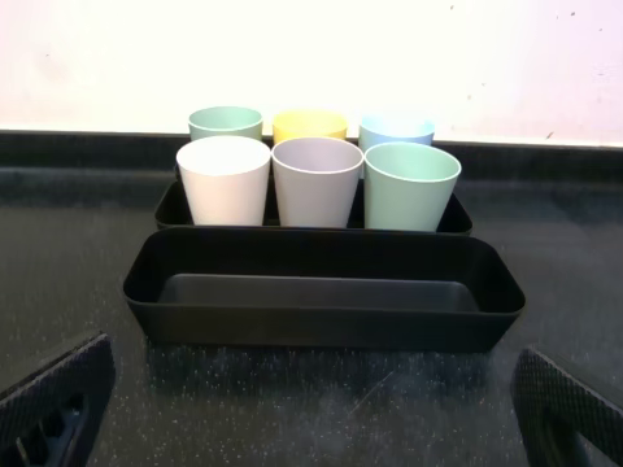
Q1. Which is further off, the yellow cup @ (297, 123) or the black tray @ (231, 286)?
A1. The yellow cup, by depth.

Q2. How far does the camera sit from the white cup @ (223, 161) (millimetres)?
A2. Roughly 360 mm from the viewpoint.

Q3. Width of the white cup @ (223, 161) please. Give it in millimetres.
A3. About 66 mm.

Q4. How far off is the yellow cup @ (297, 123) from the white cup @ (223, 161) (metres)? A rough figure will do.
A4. The distance is about 0.13 m.

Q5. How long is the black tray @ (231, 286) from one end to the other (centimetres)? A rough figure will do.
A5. Approximately 27 cm.

